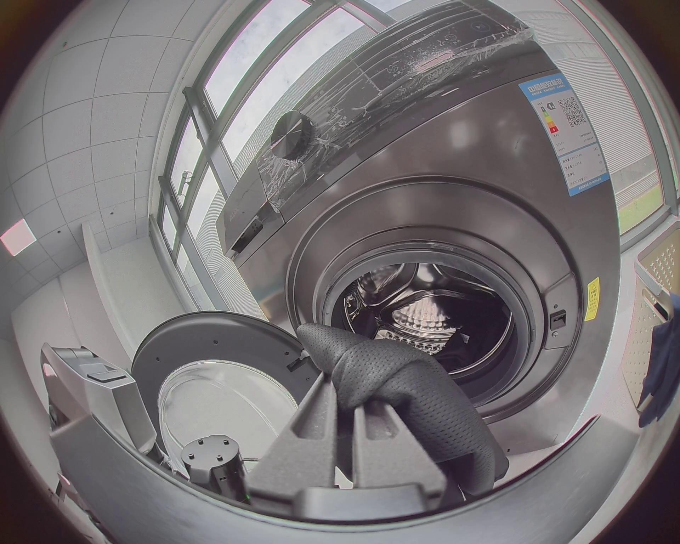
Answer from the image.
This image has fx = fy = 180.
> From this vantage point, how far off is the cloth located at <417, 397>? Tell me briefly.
The cloth located at <417, 397> lies at roughly 64 mm from the camera.
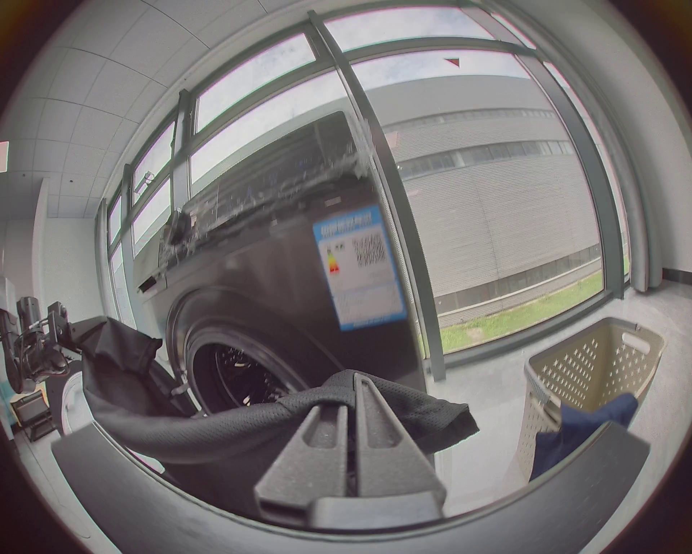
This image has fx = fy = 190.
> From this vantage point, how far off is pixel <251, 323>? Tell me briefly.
Pixel <251, 323> lies at roughly 225 mm from the camera.
